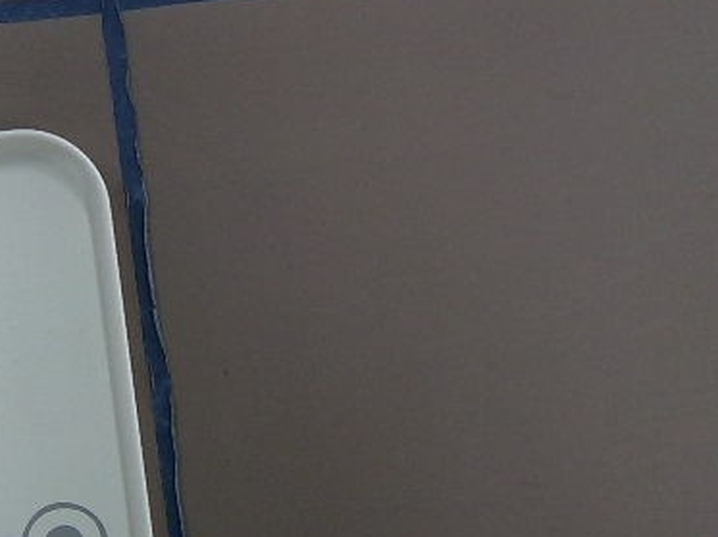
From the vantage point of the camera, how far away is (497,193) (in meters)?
0.40

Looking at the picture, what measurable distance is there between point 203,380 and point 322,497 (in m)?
0.07

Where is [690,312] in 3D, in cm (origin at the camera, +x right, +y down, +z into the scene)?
(14.6, 2.0, 41.1)

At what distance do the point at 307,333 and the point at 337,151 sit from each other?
80 millimetres

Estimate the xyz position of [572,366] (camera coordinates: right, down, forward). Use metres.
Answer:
(0.093, 0.043, 0.403)

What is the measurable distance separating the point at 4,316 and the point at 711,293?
308 millimetres

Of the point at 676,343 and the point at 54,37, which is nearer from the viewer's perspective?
the point at 54,37

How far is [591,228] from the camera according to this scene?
405 mm

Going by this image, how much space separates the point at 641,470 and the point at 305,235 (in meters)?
0.18

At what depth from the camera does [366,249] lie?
38.9 centimetres

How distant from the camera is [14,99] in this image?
0.37m

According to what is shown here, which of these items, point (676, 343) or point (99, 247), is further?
point (676, 343)

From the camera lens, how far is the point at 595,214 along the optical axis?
40.5 centimetres

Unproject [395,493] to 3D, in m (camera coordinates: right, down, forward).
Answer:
(0.016, 0.098, 0.390)

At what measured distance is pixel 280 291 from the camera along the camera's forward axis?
38.3 cm

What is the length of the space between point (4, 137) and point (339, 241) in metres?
0.15

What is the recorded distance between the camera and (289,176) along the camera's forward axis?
38.5cm

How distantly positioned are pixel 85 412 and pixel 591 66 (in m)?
0.27

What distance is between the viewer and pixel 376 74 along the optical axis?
0.39 meters

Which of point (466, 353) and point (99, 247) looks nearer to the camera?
point (99, 247)

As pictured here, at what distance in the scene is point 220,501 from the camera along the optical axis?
378mm
